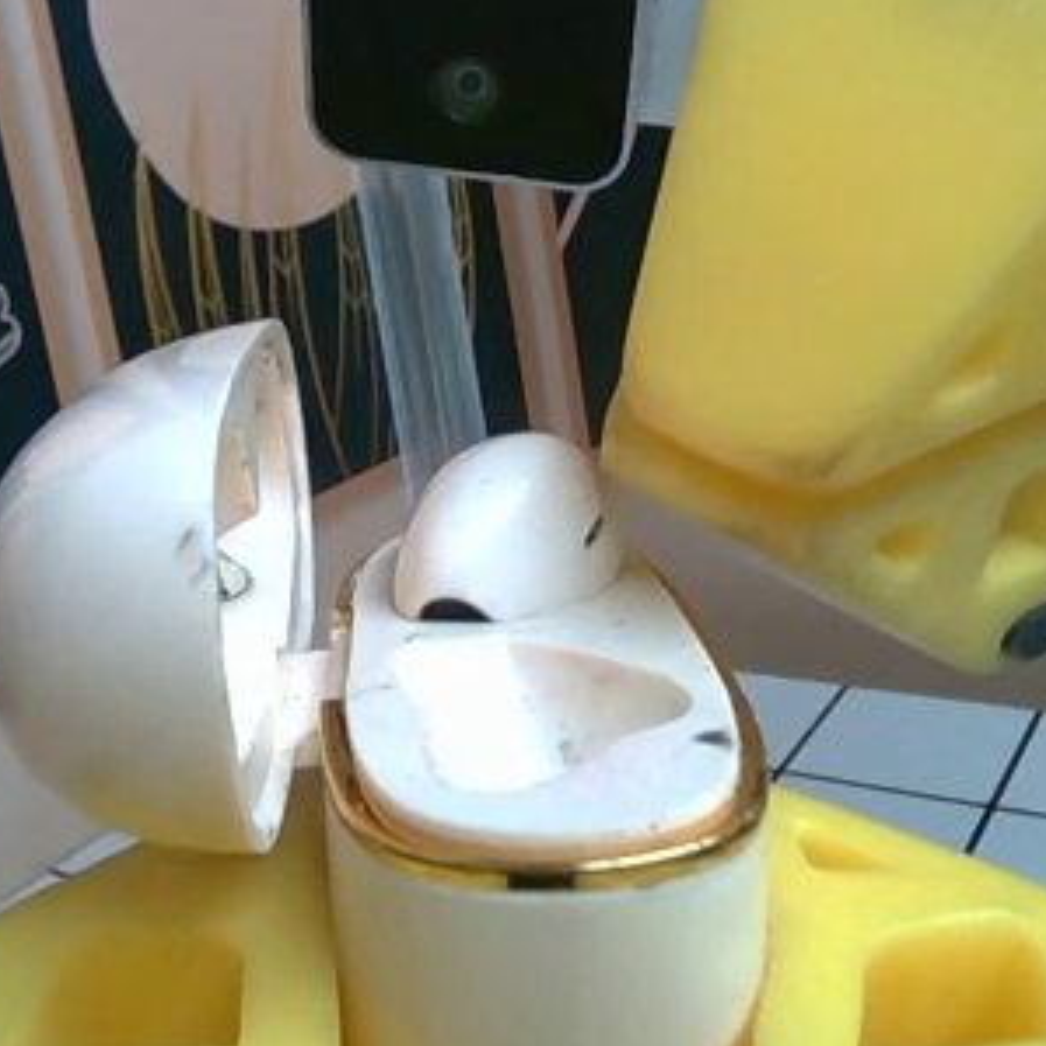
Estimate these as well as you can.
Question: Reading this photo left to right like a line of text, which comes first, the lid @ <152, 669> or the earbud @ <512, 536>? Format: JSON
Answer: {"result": "the lid"}

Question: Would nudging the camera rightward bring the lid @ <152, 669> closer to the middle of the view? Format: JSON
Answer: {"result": "no"}

